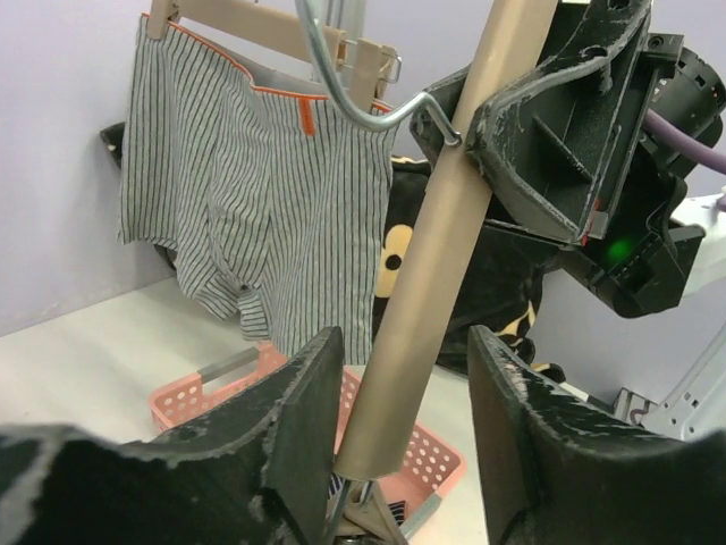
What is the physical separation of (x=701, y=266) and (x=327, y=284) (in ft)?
0.98

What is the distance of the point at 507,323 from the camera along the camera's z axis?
2.436 ft

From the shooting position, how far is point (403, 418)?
12.9 cm

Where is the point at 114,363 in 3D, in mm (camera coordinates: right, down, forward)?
(-332, 123, 691)

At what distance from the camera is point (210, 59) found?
440 mm

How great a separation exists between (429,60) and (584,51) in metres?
0.75

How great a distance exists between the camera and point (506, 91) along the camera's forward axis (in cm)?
13.0

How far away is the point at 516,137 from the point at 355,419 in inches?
3.54

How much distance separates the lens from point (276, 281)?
0.48 m

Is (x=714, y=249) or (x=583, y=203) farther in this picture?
(x=714, y=249)

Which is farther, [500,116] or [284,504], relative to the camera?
[500,116]

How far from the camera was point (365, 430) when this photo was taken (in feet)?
0.41

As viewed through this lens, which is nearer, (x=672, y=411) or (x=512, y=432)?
(x=512, y=432)

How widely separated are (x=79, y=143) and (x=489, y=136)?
71.4 centimetres

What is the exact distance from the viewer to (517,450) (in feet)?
0.20

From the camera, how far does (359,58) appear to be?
0.35 meters

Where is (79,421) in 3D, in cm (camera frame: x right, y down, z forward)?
(-32.7, 17.4, 60.0)

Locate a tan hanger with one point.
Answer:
[433,227]
